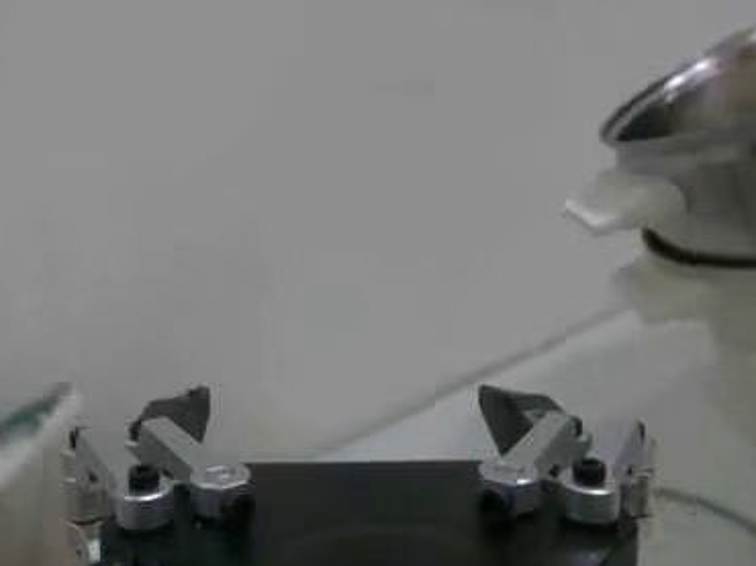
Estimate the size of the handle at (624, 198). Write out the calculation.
Physical size ~ 6.6 cm
Edges: (564, 208), (679, 190)
Size in pixels = sqrt((679 - 564)**2 + (208 - 190)**2) = 116 px
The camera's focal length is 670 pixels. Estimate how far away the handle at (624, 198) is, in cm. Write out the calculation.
Depth = focal length * physical size / size in pixels = 670 * 6.6 / 116 = 38.1 cm
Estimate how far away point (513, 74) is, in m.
0.658
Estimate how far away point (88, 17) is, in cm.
69.0
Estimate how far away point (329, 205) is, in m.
0.699
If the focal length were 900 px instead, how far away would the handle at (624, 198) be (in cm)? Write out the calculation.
Depth = focal length * physical size / size in pixels = 900 * 6.6 / 116 = 51.2 cm
